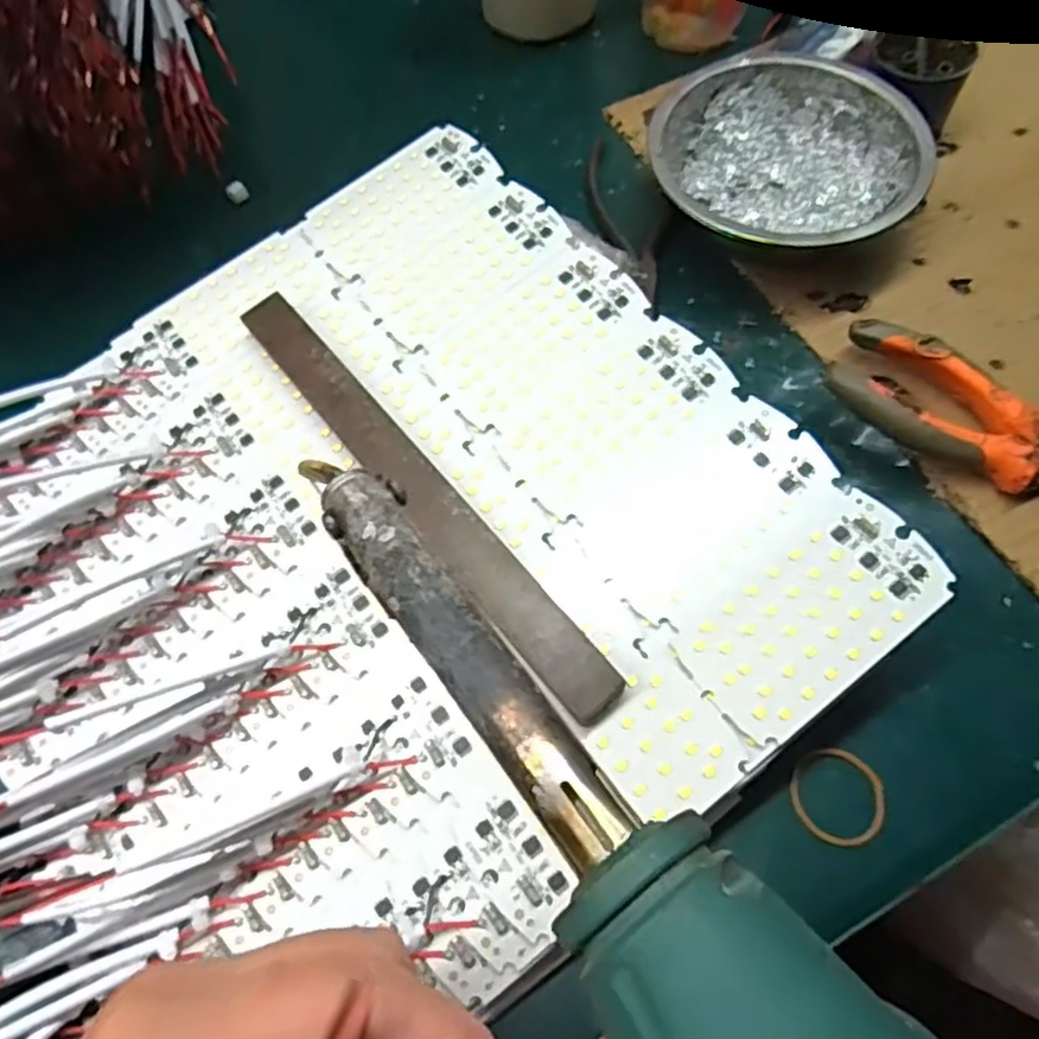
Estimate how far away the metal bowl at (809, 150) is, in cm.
37.2
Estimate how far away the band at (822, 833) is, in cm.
26.5
